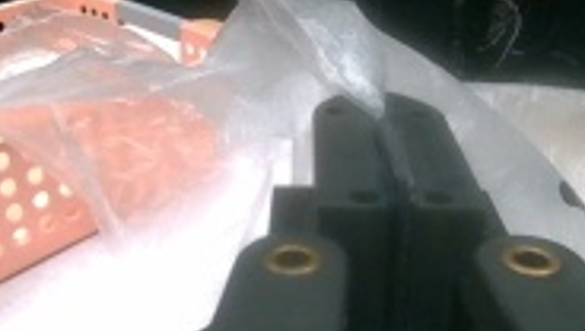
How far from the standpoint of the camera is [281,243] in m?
0.075

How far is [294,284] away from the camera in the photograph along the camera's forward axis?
0.225 feet

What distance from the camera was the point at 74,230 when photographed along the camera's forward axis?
1.267 feet

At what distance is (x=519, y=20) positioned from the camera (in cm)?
193.2

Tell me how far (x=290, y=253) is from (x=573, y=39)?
2.056 m

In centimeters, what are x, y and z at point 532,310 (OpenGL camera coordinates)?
(2.2, -1.3, -6.4)

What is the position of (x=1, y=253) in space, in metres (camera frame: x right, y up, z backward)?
(-0.148, -0.044, -0.359)

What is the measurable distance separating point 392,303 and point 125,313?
27.9cm

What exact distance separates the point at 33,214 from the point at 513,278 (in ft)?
1.097

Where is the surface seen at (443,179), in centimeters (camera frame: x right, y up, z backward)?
(1.9, -0.2, -8.5)

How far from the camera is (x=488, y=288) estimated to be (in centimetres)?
6.9

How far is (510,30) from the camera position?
6.303 ft

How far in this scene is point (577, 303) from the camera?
6.4 centimetres

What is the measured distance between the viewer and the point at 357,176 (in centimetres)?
8.9

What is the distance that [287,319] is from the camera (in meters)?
0.063
